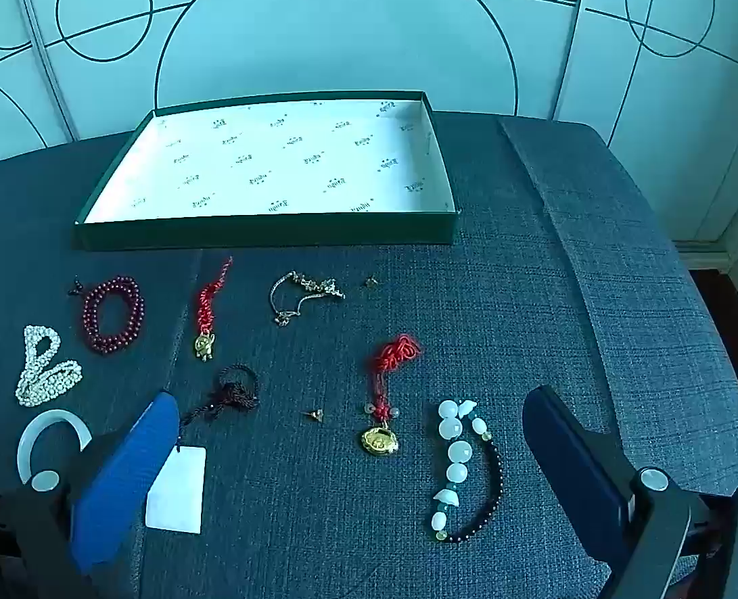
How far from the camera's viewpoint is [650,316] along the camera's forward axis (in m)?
0.293

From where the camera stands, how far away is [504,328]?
0.286 meters

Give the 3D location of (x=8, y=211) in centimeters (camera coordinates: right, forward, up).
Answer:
(-45.2, 36.7, 10.4)

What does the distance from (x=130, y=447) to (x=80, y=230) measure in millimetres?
316

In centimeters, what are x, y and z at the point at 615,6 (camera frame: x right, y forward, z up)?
(34.8, 39.0, 39.5)

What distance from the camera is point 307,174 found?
15.18 inches

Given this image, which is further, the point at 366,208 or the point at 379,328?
the point at 366,208

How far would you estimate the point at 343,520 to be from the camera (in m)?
0.208

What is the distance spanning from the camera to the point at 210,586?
0.583 feet

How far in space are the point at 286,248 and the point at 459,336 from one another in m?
0.152

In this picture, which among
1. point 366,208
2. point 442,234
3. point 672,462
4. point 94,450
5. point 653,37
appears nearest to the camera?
point 94,450

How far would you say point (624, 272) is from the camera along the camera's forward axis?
320mm

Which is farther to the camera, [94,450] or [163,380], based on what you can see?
[163,380]

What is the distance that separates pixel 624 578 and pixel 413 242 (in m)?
0.299

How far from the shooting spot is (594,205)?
1.223 feet

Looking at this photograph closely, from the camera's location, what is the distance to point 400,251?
0.328 meters

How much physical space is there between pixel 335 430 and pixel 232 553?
0.097 m

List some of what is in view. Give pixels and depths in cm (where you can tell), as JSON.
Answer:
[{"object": "thin gold chain", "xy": [300, 292]}, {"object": "small stud", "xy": [371, 282], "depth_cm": 30.8}, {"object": "red-corded gold charm", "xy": [207, 343], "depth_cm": 26.6}, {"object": "tiny earring", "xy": [313, 414], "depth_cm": 24.2}, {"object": "empty green tray", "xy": [270, 233], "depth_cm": 31.6}, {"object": "white-and-dark bead bracelet", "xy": [463, 471]}]
